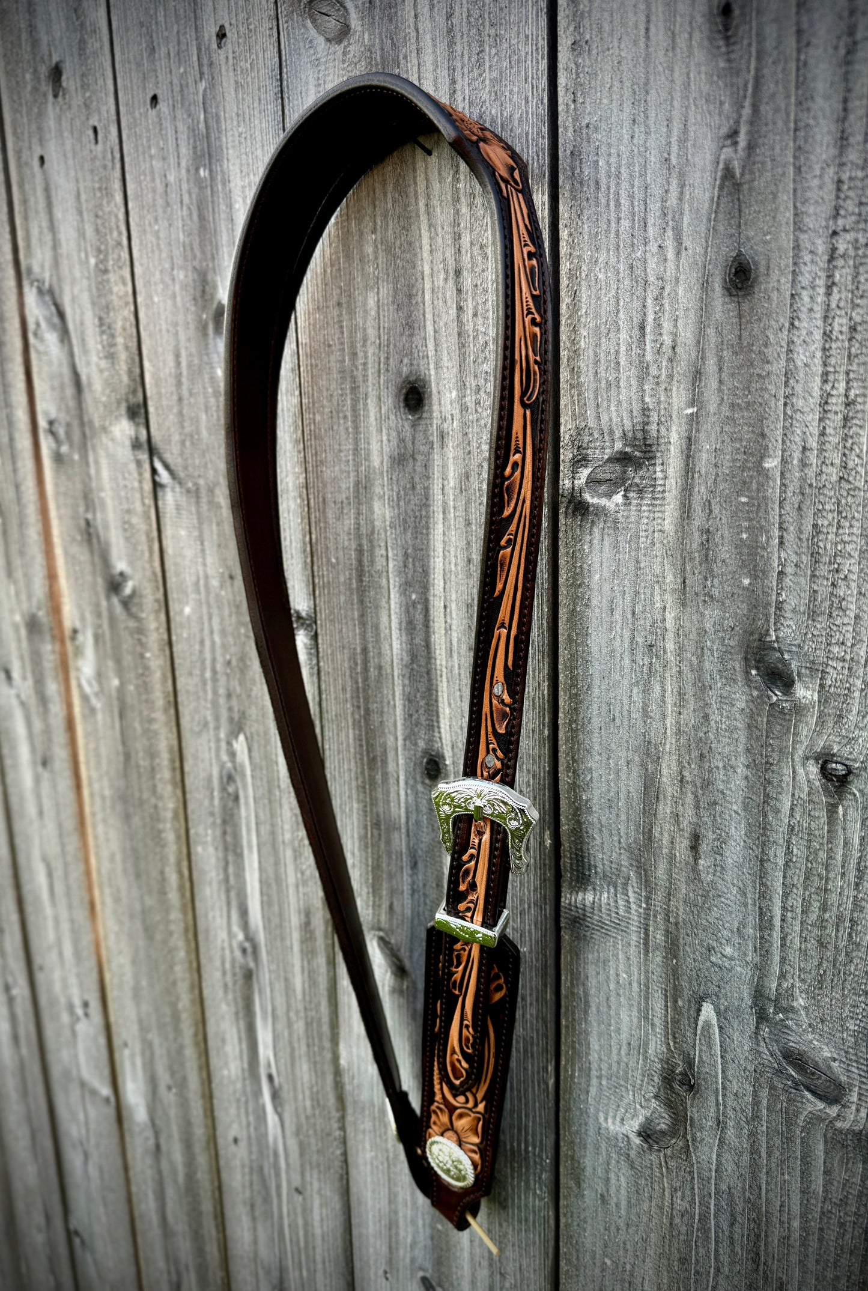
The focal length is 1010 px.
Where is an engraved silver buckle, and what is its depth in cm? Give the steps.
Position in the image: (482, 810)
Opposite edges: (474, 944), (487, 780)
Size in pixels = sqrt((487 - 474)^2 + (944 - 780)^2) = 165 px
Real size: about 6.2 cm
Distance from the camera = focal length * real size / size in pixels = 1010 * 6.2 / 165 = 38.0 cm
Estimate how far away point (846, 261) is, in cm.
34.2
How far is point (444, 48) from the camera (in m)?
0.401
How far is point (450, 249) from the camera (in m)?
0.417
